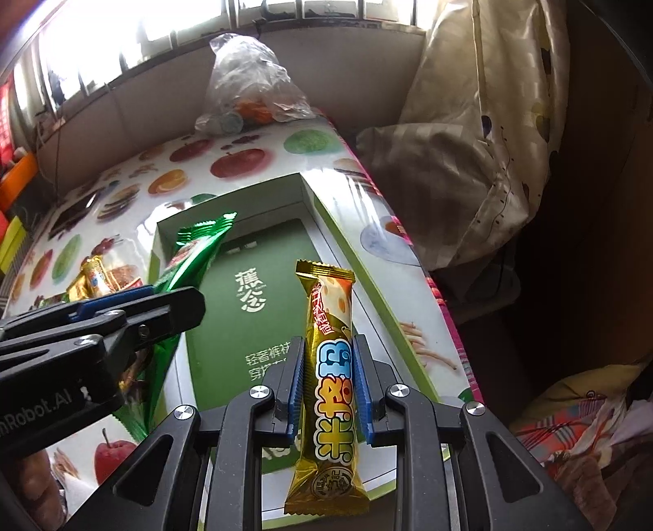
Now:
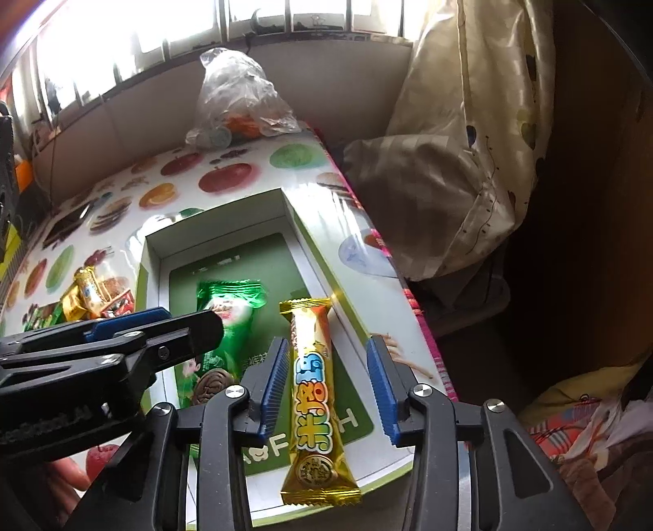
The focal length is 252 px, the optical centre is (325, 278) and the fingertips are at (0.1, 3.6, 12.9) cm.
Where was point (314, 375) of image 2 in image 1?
[343, 369]
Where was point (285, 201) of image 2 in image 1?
[304, 186]
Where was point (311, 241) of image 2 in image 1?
[334, 226]
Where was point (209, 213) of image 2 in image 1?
[222, 199]
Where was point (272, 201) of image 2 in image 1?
[289, 187]
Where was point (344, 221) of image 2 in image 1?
[362, 208]
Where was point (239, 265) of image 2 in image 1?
[256, 251]
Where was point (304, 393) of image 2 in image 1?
[331, 392]
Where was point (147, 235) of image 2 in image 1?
[158, 221]
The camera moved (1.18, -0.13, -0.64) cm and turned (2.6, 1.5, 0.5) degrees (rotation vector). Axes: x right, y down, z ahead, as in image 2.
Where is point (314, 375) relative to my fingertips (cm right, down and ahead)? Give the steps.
Same point in image 1: (343, 369)
Lens distortion: small
Corrected for the turn = (343, 369) rotated by (-2.6, -1.5, -0.5) degrees = (337, 382)
Parallax in x = 337 - 314 = 23 px
Pixels from centre = 337 - 325 = 12 px
Depth = (focal length * move right - pixels from centre * move ahead) / parallax = (252 * 1.18 - 12 * (-0.64)) / 23 = (297.36 - (-7.68)) / 23 = 305.04 / 23 = 13.3 cm
Right of the camera: about -0.6 cm
Down from the camera: about 5.4 cm
Offset = (right, down, depth) - fingertips = (-0.6, 5.4, 13.3) - (0.1, 3.6, 12.9) = (-0.7, 1.8, 0.4) cm
Between the fingers? maybe
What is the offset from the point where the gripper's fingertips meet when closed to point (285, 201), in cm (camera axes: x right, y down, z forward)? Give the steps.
Same point in image 1: (304, 186)
Lens distortion: small
Corrected for the turn = (304, 186) rotated by (-2.6, -1.5, -0.5) degrees = (297, 199)
Parallax in x = 297 - 285 = 12 px
Pixels from centre = 297 - 325 = -28 px
Depth = (focal length * move right - pixels from centre * move ahead) / parallax = (252 * 1.18 - (-28) * (-0.64)) / 12 = (297.36 - 17.92) / 12 = 279.44 / 12 = 23.3 cm
Right of the camera: about -3.8 cm
Down from the camera: about -7.3 cm
Offset = (right, down, depth) - fingertips = (-3.8, -7.3, 23.3) - (0.1, 3.6, 12.9) = (-3.9, -10.9, 10.4) cm
Between the fingers? no
